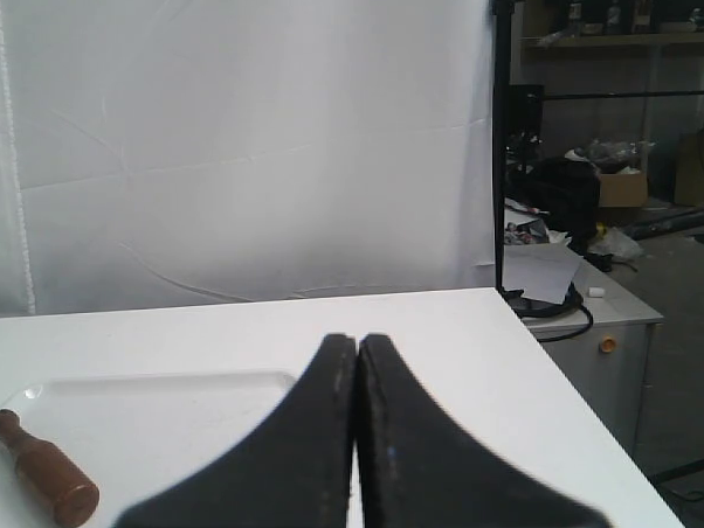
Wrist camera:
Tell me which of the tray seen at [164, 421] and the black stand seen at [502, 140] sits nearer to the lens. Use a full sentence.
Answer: Of the tray seen at [164, 421] and the black stand seen at [502, 140], the shallower in depth is the tray.
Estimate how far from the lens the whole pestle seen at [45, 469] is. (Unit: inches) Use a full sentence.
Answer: Looking through the camera, the whole pestle seen at [45, 469] is about 16.4 inches away.
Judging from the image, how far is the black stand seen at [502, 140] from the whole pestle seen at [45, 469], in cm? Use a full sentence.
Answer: The actual distance between the black stand seen at [502, 140] and the whole pestle seen at [45, 469] is close to 61.4 centimetres.
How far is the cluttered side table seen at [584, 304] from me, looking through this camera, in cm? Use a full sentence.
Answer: From where the picture was taken, the cluttered side table seen at [584, 304] is about 99.8 centimetres away.
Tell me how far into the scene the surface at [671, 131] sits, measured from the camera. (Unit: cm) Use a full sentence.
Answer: The surface at [671, 131] lies at roughly 327.8 centimetres from the camera.
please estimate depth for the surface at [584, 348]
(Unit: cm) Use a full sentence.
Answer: The surface at [584, 348] sits 94.3 centimetres from the camera.
